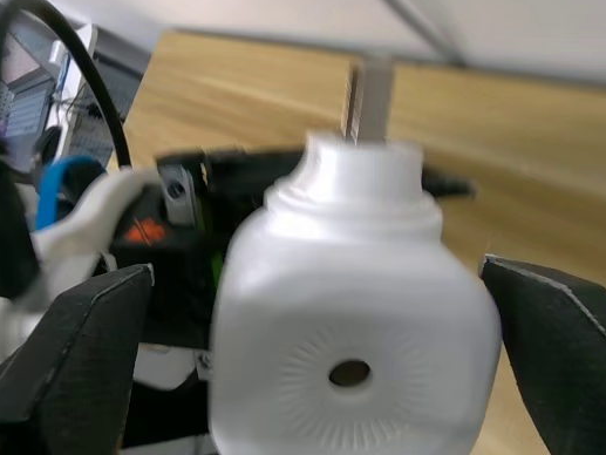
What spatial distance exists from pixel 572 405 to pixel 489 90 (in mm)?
257

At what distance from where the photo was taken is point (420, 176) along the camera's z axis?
0.294 ft

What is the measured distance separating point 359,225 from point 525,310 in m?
0.04

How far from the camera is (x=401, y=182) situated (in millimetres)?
86

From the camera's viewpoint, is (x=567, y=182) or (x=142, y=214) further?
(x=567, y=182)

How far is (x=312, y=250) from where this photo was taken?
82 millimetres

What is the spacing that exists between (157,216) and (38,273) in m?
0.04

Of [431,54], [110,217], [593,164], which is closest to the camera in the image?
[110,217]

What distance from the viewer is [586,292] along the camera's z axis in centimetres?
7.6

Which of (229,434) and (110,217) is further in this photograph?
(110,217)

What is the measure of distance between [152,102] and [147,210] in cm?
47.4

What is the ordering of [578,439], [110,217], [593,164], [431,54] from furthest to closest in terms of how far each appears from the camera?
1. [431,54]
2. [593,164]
3. [110,217]
4. [578,439]

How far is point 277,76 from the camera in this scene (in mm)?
438

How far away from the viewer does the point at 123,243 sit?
0.15 m

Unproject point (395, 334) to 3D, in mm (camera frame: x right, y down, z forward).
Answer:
(17, 19, 83)

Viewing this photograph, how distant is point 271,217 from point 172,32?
1.941ft

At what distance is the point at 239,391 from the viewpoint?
88 millimetres

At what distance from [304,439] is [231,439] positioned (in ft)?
0.05

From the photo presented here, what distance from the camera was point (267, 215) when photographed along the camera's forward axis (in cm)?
9.1

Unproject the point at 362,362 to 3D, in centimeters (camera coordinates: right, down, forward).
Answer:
(1.1, 2.6, 8.7)

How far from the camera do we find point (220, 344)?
3.33 inches

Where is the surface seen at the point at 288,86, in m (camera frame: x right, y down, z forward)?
(-0.013, -0.130, 0.423)
